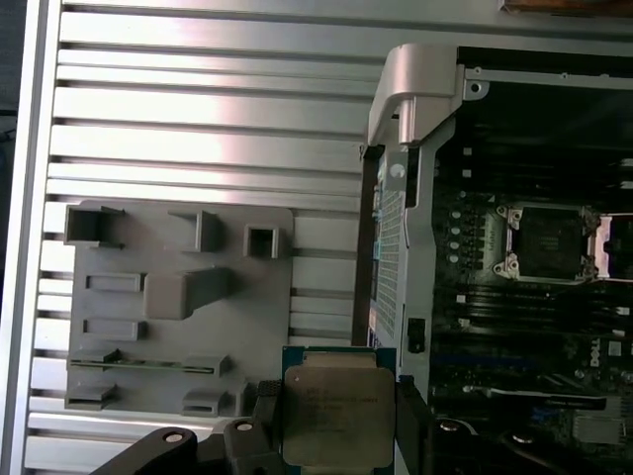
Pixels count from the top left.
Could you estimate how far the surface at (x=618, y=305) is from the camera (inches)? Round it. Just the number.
14
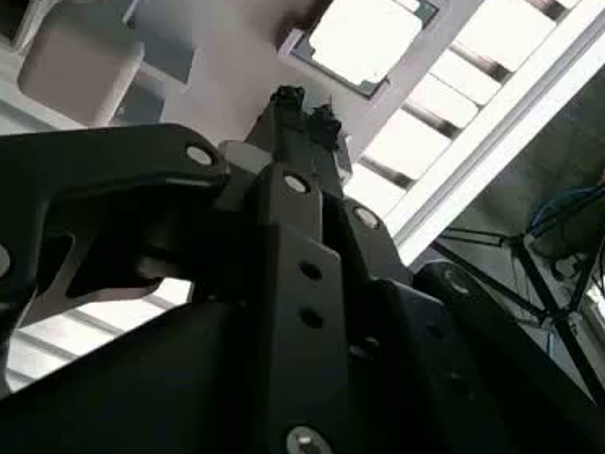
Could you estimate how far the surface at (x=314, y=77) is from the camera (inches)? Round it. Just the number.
13
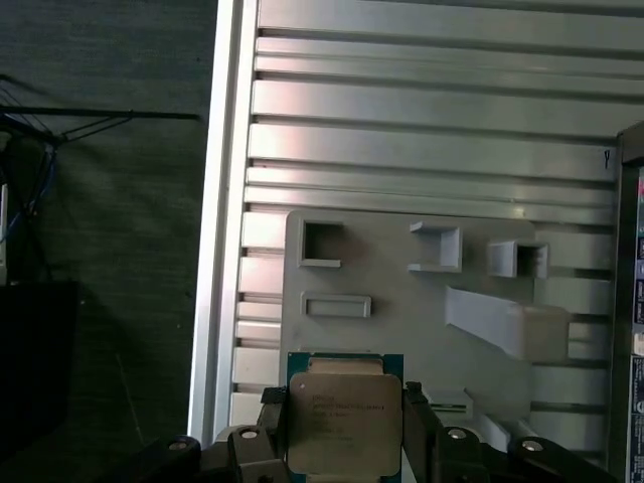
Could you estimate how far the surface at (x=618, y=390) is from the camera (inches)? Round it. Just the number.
13
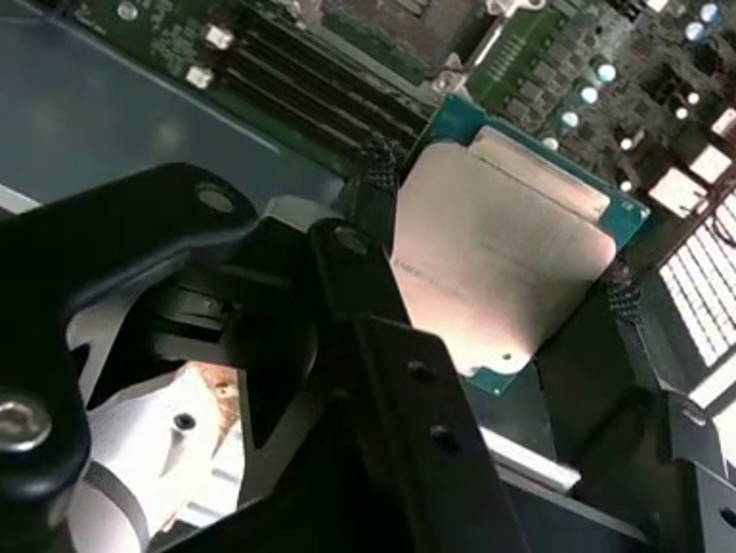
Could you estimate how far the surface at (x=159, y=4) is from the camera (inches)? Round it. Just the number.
13
